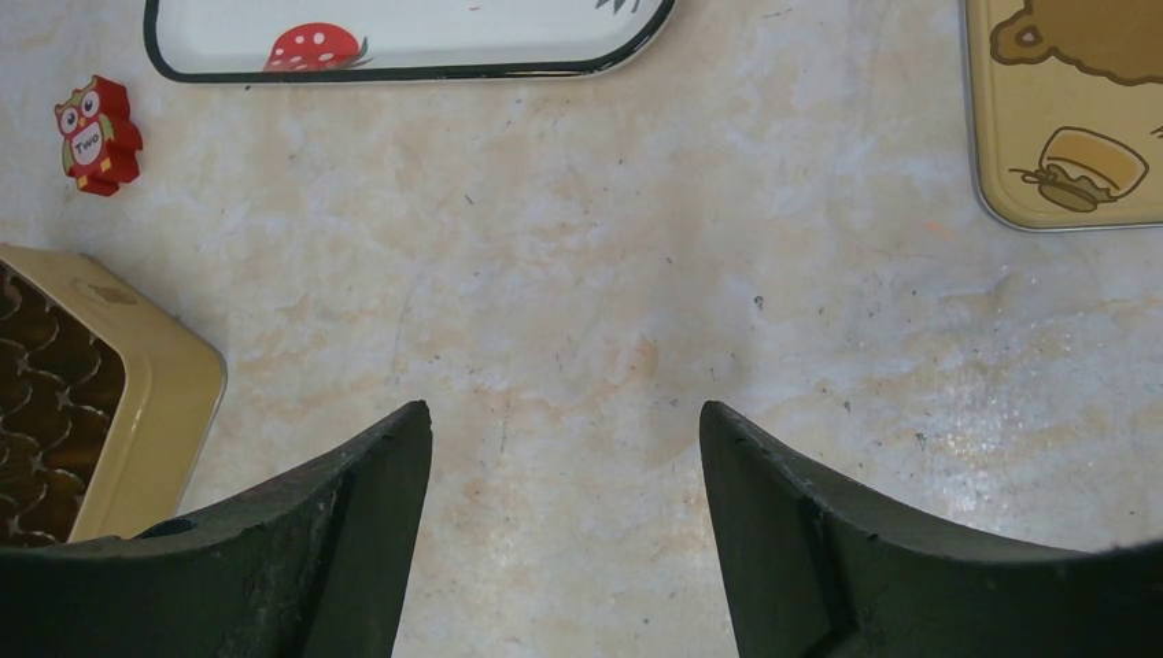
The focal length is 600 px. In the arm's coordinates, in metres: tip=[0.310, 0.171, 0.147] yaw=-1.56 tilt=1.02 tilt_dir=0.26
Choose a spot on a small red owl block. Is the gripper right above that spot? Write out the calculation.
Small red owl block: pixel (99, 130)
Where the gripper would land: (676, 407)
Error right in the picture ≈ -0.379 m
Error up in the picture ≈ 0.179 m
Picture right, in the arm's axes = (cos(yaw), sin(yaw)) = (cos(-1.56), sin(-1.56)) = (0.011, -1.000)
Picture up, in the arm's axes = (-sin(yaw), cos(yaw)) = (1.000, 0.011)
Move = error right · picture right + error up · picture up = -0.379 · (0.011, -1.000) + 0.179 · (1.000, 0.011) = (0.175, 0.381) m
Target = tip + move = (0.310, 0.171) + (0.175, 0.381) = (0.485, 0.552) m
Distance to move = √(0.175² + 0.381²) = 0.419 m
Lined up (within 0.02 m)? 0.419 ≥ 0.02, so no
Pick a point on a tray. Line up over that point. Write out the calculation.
Tray: pixel (216, 40)
Where the gripper would land: (676, 407)
Error right in the picture ≈ -0.291 m
Error up in the picture ≈ 0.231 m
Picture right, in the arm's axes = (cos(yaw), sin(yaw)) = (cos(-1.56), sin(-1.56)) = (0.011, -1.000)
Picture up, in the arm's axes = (-sin(yaw), cos(yaw)) = (1.000, 0.011)
Move = error right · picture right + error up · picture up = -0.291 · (0.011, -1.000) + 0.231 · (1.000, 0.011) = (0.228, 0.294) m
Target = tip + move = (0.310, 0.171) + (0.228, 0.294) = (0.538, 0.465) m
Distance to move = √(0.228² + 0.294²) = 0.372 m
Already lined up (within 0.02 m)? 0.372 ≥ 0.02, so no
